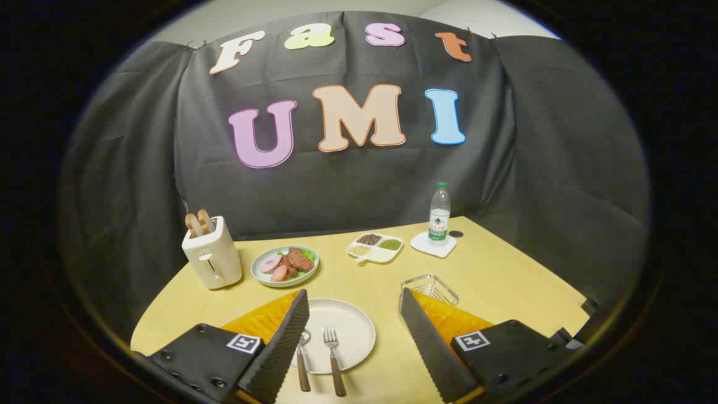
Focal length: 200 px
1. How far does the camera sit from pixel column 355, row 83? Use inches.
27.8 in
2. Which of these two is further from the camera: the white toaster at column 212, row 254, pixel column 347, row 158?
Pixel column 347, row 158
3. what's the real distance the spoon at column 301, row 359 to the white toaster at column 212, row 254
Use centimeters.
36.4 cm
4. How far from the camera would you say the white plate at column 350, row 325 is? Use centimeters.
31.3 cm
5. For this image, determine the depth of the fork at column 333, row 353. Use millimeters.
241 mm
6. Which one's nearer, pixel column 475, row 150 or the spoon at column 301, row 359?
The spoon at column 301, row 359
